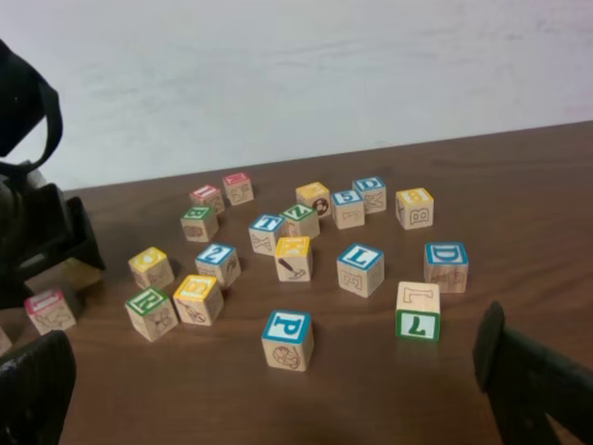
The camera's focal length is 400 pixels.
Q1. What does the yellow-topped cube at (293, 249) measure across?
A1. 32 mm

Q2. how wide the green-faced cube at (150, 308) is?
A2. 36 mm

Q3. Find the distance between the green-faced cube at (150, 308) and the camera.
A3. 329 mm

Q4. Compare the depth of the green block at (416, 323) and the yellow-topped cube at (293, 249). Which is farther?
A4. The yellow-topped cube

